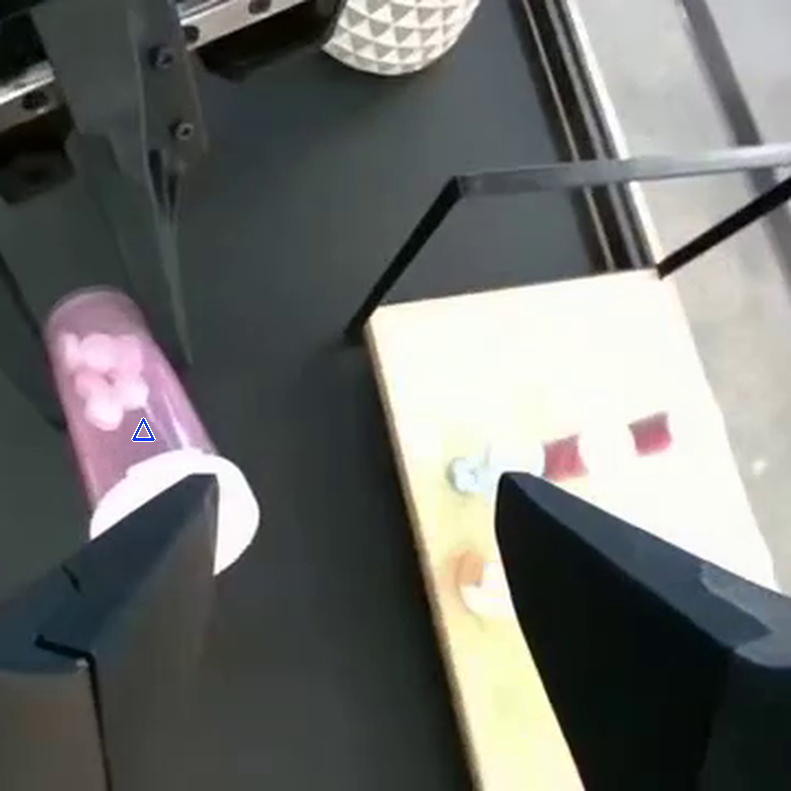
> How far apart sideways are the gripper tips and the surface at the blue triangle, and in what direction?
left: 3.7 cm
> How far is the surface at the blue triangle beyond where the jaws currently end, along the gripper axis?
approximately 1.3 cm
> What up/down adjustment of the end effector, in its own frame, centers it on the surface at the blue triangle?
up: 0.9 cm
